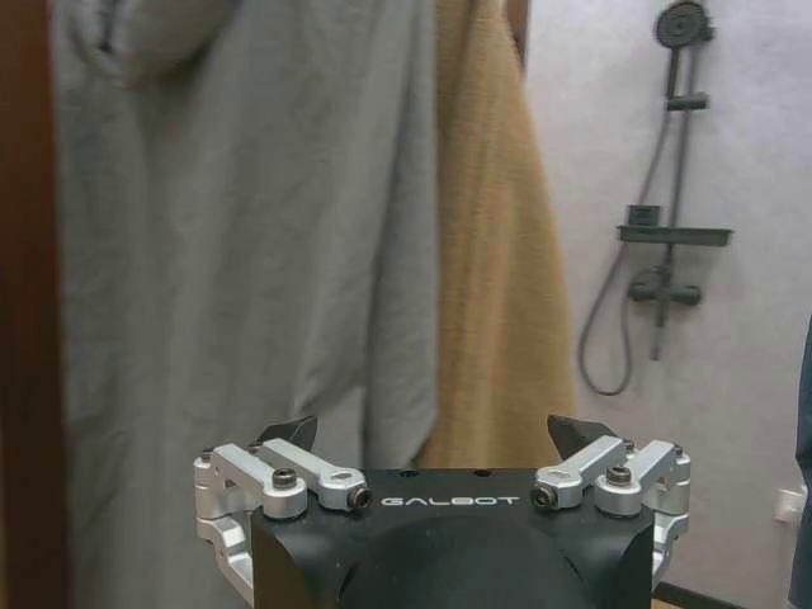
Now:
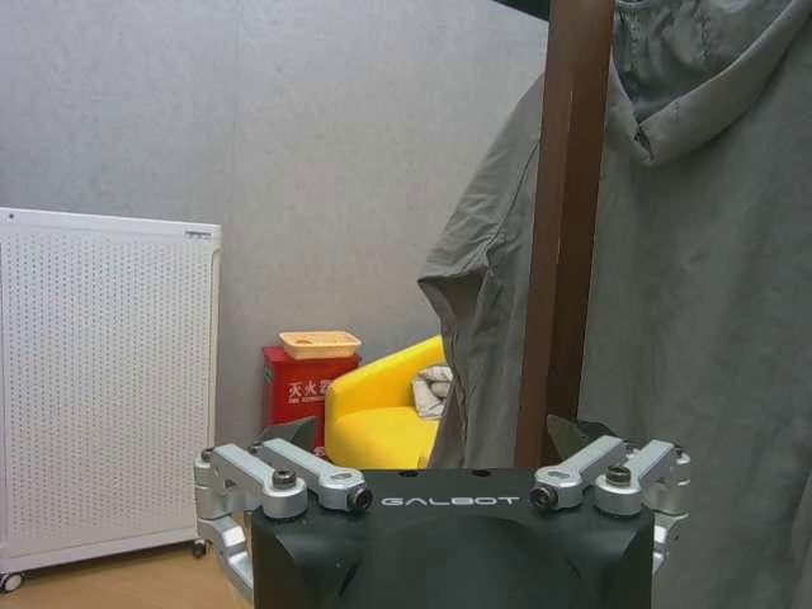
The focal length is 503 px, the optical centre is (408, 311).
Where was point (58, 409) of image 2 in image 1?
out of view
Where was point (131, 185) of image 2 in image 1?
out of view
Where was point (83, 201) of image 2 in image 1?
out of view
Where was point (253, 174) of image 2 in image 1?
out of view
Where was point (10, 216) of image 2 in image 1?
out of view
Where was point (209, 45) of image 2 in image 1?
out of view
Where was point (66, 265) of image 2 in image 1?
out of view
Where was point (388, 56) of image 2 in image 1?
hidden
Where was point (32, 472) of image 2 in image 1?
out of view
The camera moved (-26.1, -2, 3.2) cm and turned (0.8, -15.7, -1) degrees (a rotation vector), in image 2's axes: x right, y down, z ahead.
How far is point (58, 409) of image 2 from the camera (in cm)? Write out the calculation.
In image 1: out of view, so can't triangulate
Estimated depth ≈ 126.7 cm
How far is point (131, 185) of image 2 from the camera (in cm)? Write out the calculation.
In image 1: out of view, so can't triangulate
Estimated depth ≈ 157.1 cm
